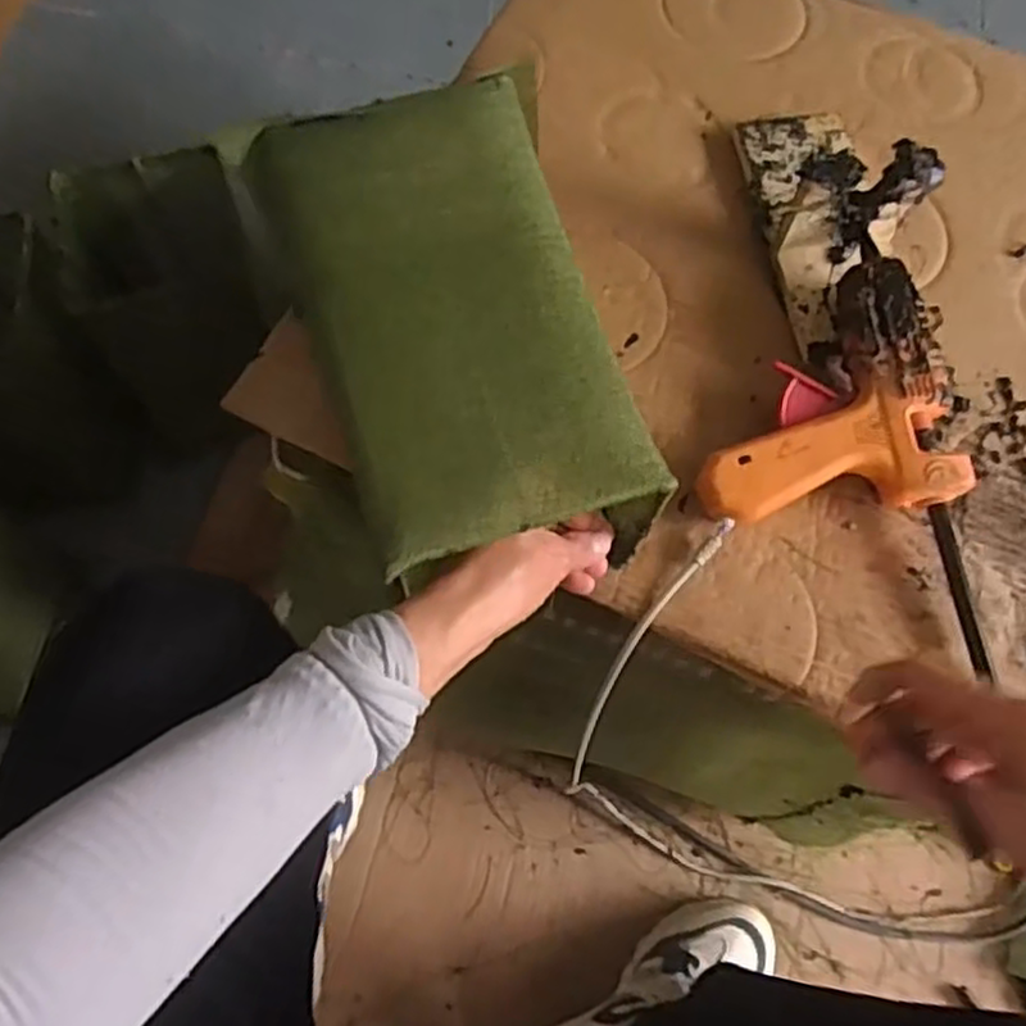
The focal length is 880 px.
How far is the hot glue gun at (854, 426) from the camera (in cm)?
55.4
